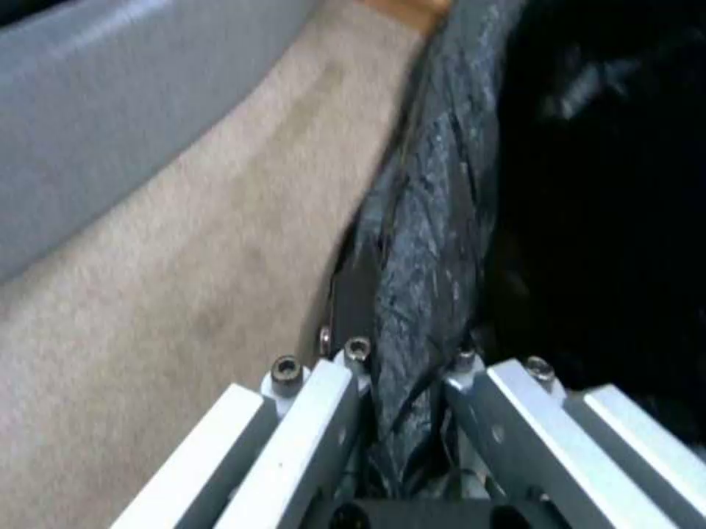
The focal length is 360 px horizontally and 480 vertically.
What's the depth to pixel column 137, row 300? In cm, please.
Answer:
44.4
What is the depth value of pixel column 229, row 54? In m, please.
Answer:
0.562
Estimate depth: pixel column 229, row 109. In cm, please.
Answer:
61.5
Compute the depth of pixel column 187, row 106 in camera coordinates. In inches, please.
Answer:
21.0
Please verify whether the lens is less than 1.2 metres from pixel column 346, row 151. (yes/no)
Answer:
yes
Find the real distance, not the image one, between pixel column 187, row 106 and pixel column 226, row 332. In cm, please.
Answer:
27.1
